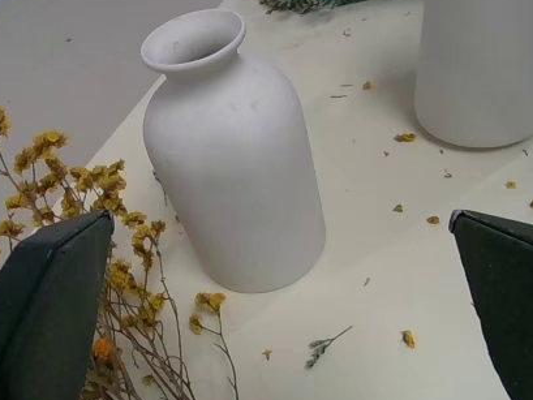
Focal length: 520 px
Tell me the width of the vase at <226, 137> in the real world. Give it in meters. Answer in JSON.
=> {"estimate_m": 0.073}
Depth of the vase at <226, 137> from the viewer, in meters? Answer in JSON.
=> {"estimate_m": 0.217}
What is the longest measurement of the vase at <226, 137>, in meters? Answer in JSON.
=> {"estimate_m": 0.145}
